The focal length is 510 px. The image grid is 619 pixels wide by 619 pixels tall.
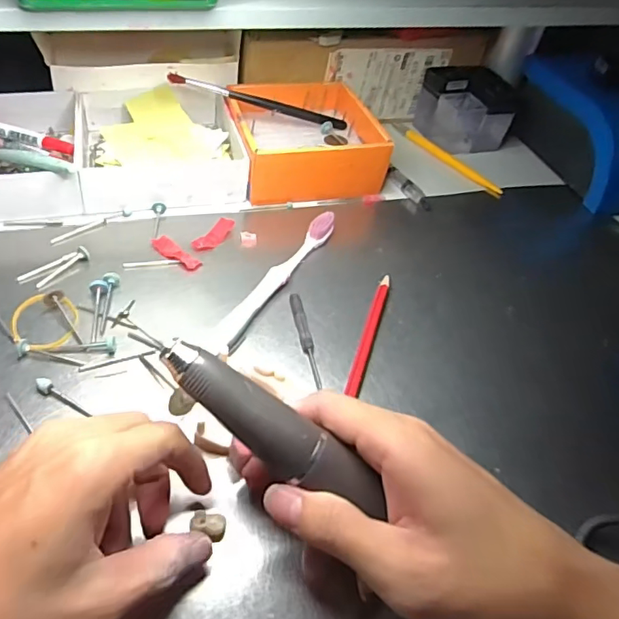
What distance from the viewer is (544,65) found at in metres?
0.508

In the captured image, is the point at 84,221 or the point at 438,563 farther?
the point at 84,221

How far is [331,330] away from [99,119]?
1.014ft

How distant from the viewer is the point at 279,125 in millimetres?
453

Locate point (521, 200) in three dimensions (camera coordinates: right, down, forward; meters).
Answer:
(0.195, -0.104, 0.499)

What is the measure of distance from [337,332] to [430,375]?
0.198ft

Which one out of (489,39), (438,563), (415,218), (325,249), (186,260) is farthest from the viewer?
(489,39)

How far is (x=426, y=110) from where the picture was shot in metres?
0.524

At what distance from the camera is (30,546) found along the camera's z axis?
166 mm

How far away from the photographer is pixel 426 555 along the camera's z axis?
0.195 meters

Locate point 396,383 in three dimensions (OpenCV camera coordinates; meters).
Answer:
(0.050, 0.042, 0.319)

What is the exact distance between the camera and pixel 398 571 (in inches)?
7.63

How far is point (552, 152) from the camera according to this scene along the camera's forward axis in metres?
0.512

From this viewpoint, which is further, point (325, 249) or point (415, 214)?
point (415, 214)

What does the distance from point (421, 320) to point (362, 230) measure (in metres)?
0.098

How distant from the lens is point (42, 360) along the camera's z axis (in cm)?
28.5

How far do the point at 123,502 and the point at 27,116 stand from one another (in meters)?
0.369

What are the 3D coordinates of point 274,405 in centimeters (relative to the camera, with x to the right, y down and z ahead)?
(-1.5, 3.9, 22.1)

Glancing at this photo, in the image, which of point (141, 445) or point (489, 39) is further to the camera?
point (489, 39)

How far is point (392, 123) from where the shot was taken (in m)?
0.533

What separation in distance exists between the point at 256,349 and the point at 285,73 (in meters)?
0.295

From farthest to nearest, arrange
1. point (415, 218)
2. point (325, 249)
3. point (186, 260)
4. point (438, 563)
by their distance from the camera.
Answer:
point (415, 218), point (325, 249), point (186, 260), point (438, 563)

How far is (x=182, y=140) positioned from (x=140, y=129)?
1.73 inches
